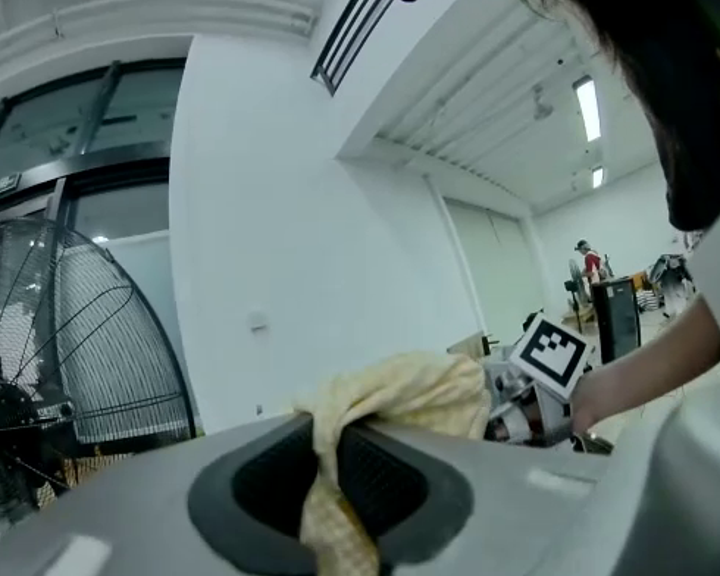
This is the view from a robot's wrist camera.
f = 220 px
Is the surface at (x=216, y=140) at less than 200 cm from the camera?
Yes.

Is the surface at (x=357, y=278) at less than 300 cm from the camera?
Yes.

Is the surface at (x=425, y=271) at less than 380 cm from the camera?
Yes.

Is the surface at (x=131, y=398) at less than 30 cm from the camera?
No.

